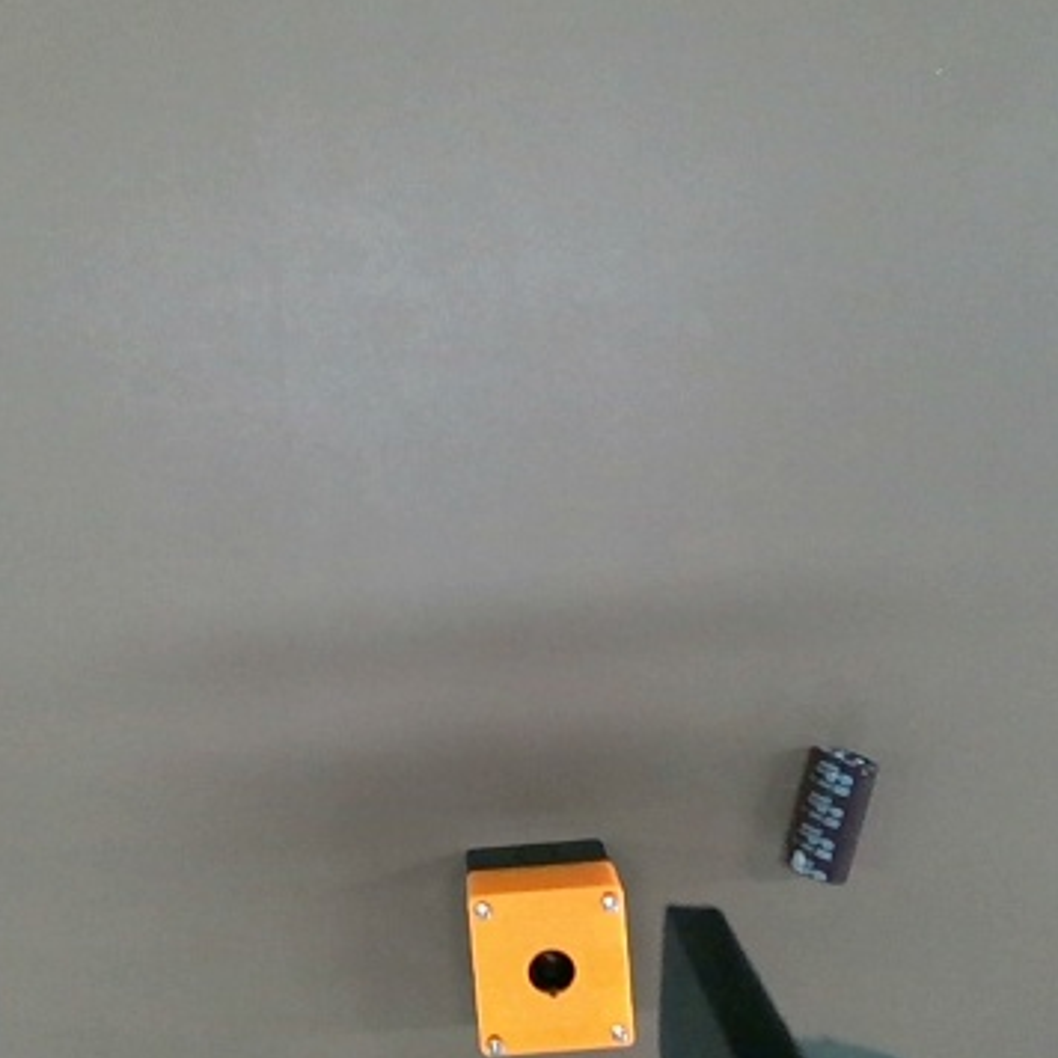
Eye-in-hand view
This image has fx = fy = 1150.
| true width of the orange box (cm) | 7.0 |
